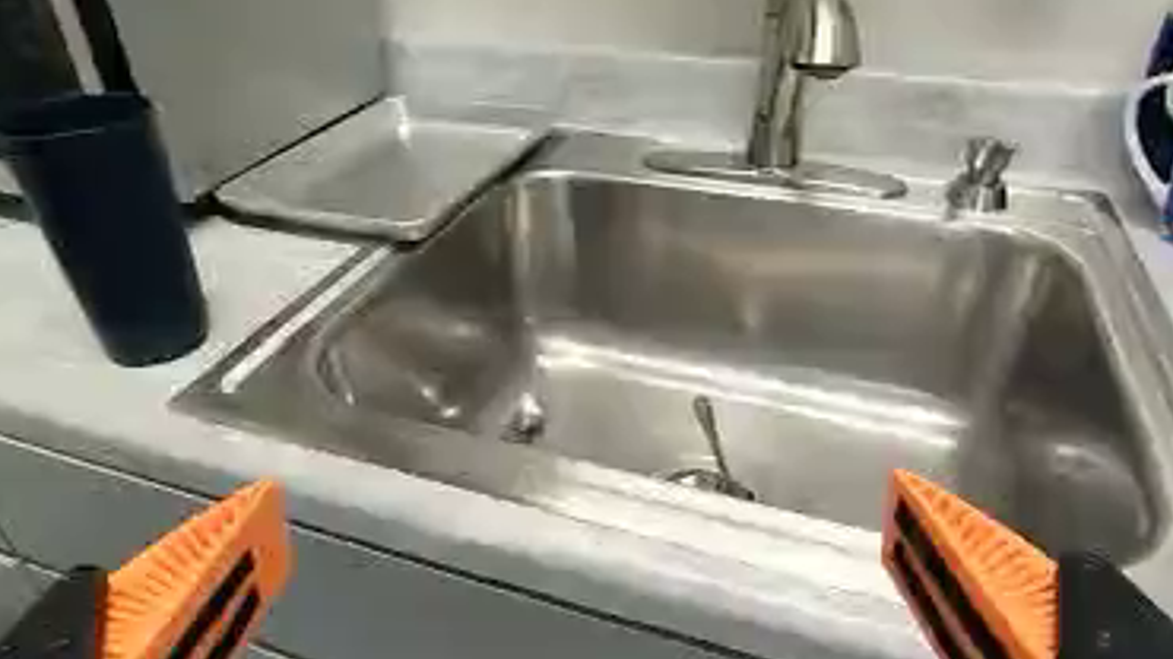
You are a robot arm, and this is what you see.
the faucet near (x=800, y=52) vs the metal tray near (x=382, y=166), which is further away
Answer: the metal tray
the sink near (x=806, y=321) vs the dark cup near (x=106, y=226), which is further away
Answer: the sink
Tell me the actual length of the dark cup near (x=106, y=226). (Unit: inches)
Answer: ~7.3 inches
